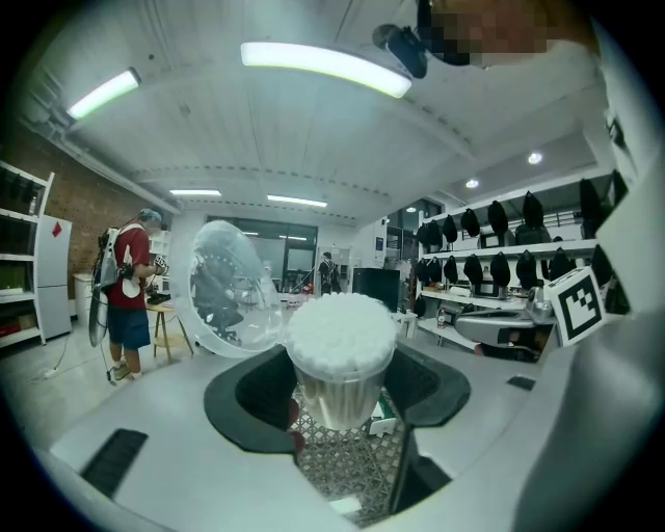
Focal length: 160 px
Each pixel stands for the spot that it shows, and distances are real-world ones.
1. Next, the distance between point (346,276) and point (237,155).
3.98 metres.
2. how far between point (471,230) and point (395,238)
4.95 metres.
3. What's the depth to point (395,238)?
5.94 metres.
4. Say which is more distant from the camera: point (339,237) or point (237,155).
Point (339,237).
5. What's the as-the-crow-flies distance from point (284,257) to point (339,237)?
1.85 metres.
